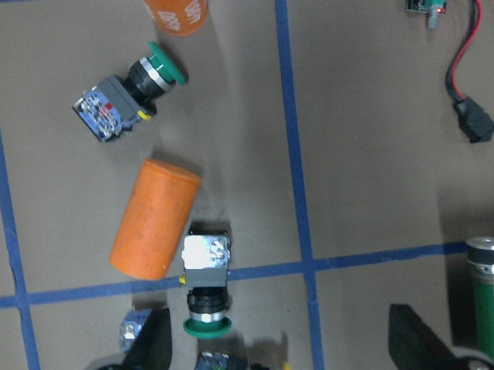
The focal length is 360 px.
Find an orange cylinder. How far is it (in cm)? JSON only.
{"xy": [158, 208], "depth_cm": 25.5}
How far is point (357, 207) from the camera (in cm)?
30.6
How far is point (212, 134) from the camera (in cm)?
29.4
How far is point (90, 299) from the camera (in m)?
0.300
